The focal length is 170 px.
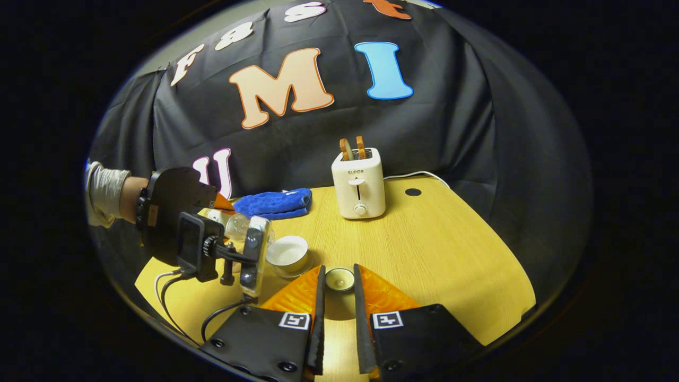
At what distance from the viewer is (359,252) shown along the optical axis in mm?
335

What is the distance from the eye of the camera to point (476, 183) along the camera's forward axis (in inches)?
21.83

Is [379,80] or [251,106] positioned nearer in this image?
[379,80]

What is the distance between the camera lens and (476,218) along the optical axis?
1.084 feet

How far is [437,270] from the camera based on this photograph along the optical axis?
239 millimetres

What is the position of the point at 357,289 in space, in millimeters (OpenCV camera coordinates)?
(12, 74, 102)

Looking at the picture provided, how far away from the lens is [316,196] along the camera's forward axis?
0.660 meters

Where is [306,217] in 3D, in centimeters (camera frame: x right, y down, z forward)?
(-10.6, 7.4, 52.0)

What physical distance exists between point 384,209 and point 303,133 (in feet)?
1.491

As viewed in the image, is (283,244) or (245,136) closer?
(283,244)

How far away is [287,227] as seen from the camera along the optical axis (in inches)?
18.84

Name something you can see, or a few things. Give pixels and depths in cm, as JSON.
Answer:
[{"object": "cream toaster", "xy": [358, 182], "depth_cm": 38.3}, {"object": "folded blue cloth", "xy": [276, 203], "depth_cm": 59.0}, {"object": "open teacup", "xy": [288, 255], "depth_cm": 30.0}, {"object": "table", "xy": [435, 254], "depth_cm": 27.5}, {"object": "small round teacup lid", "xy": [340, 278], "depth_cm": 12.8}]

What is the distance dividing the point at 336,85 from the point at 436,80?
0.375 meters

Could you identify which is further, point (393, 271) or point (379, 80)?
point (379, 80)

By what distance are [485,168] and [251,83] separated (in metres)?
1.062

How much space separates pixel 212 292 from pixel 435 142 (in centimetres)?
84.0

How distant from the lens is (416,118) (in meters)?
0.503

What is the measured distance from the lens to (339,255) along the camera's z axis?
0.337 meters
